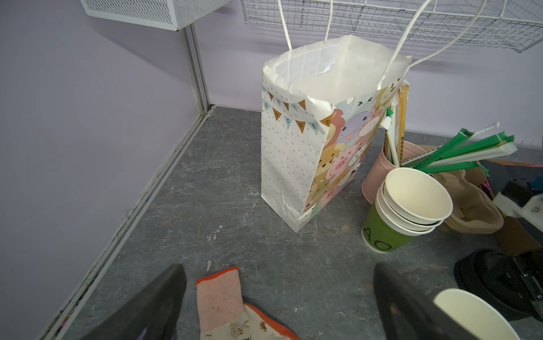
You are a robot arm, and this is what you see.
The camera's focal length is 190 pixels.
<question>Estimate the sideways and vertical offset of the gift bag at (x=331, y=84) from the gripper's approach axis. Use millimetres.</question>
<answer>Aligning the claw with the gift bag at (x=331, y=84) in the end effector's frame takes 116 mm to the right and 54 mm up.</answer>
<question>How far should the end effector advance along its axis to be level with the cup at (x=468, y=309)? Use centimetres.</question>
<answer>The cup at (x=468, y=309) lies ahead of the gripper tips, along the gripper axis, by 7.1 cm.</answer>
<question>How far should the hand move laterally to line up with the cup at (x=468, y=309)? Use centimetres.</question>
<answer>Taken left-right from the claw, the cup at (x=468, y=309) is located 23.7 cm to the right.</answer>
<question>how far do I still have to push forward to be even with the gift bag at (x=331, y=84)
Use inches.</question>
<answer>The fingertips would draw level with the gift bag at (x=331, y=84) after a forward move of 14.0 in.</answer>
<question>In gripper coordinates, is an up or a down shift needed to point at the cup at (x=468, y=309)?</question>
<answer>For pointing at the cup at (x=468, y=309), the required vertical shift in the tool frame is down.</answer>
